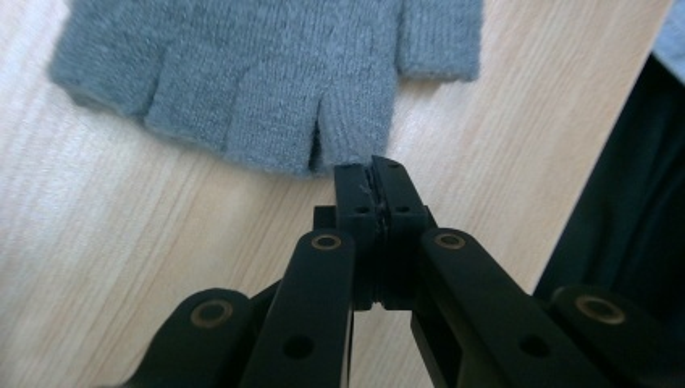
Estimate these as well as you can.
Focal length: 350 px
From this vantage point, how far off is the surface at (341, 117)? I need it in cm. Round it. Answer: It's about 11 cm away.
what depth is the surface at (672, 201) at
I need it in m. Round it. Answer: 0.17 m.
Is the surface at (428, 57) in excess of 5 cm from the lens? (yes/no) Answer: Yes.
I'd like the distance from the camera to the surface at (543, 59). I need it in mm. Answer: About 136 mm.
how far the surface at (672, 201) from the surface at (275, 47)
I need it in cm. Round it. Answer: I'd say 19 cm.
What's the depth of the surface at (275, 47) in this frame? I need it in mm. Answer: It's 108 mm away.
